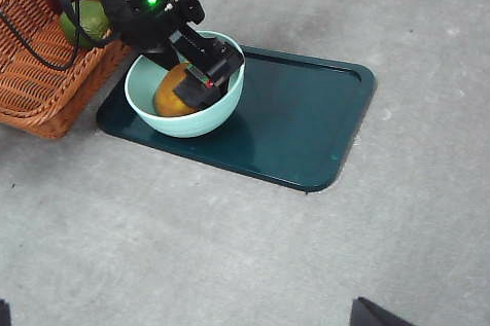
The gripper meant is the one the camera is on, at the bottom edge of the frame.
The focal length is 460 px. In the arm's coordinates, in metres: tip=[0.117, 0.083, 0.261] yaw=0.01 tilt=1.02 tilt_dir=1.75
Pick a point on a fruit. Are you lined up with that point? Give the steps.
Fruit: at (169, 93)
Where the gripper would land if lowered straight down: below the picture
Offset right in the picture ≈ -0.060 m
Offset up in the picture ≈ 0.308 m
Picture right, in the arm's axes = (cos(yaw), sin(yaw)) = (cos(0.01), sin(0.01)) = (1.000, 0.010)
Picture up, in the arm's axes = (-sin(yaw), cos(yaw)) = (-0.010, 1.000)
Move = offset right × picture right + offset up × picture up = -0.060 × (1.000, 0.010) + 0.308 × (-0.010, 1.000) = (-0.063, 0.307) m
Target = tip + move = (0.117, 0.083) + (-0.063, 0.307) = (0.054, 0.390) m
Length of the move = √((-0.063)² + 0.307²) = 0.313 m
Lined up (within 0.02 m)? 0.313 ≥ 0.02, so no
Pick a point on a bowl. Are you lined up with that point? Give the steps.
Bowl: at (199, 122)
Where the gripper would land if lowered straight down: below the picture
Offset right in the picture ≈ -0.032 m
Offset up in the picture ≈ 0.264 m
Picture right, in the arm's axes = (cos(yaw), sin(yaw)) = (cos(0.01), sin(0.01)) = (1.000, 0.010)
Picture up, in the arm's axes = (-sin(yaw), cos(yaw)) = (-0.010, 1.000)
Move = offset right × picture right + offset up × picture up = -0.032 × (1.000, 0.010) + 0.264 × (-0.010, 1.000) = (-0.035, 0.264) m
Target = tip + move = (0.117, 0.083) + (-0.035, 0.264) = (0.082, 0.347) m
Length of the move = √((-0.035)² + 0.264²) = 0.266 m
Lined up (within 0.02 m)? 0.266 ≥ 0.02, so no
